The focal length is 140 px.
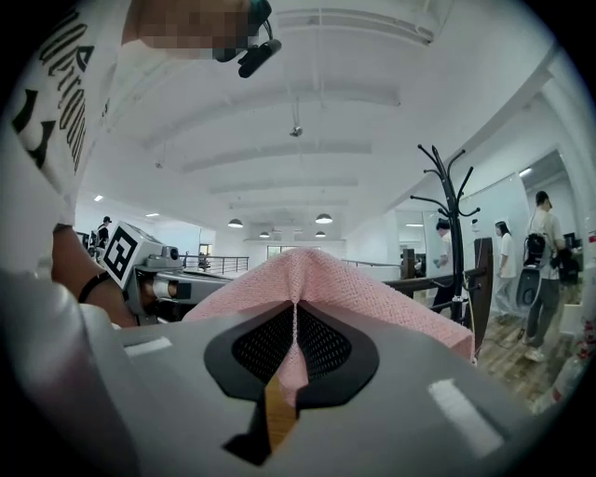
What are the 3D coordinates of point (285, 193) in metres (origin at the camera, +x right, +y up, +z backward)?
(-0.504, 1.442, -4.972)

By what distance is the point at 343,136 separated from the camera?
8.772 ft

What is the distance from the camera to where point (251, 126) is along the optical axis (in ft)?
7.978

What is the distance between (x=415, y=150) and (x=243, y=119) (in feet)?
10.061

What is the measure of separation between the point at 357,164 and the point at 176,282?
4.225m

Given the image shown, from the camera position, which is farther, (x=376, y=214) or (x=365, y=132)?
(x=376, y=214)

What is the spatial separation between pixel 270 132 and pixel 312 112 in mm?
1010

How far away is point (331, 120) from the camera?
229.7 centimetres

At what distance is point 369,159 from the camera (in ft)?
10.605

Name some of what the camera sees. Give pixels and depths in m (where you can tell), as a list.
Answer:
- coat rack [453,232]
- cloth [321,279]: 0.111 m

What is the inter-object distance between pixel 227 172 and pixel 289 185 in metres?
2.014

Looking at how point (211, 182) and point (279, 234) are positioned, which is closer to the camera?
point (211, 182)

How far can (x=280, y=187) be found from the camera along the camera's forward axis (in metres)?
4.645

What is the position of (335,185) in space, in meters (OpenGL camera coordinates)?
(1.201, 1.562, -4.443)

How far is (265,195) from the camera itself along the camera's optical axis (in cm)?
507.4

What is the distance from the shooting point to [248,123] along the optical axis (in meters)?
2.349

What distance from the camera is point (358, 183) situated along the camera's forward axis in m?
4.241

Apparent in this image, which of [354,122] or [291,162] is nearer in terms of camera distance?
[354,122]
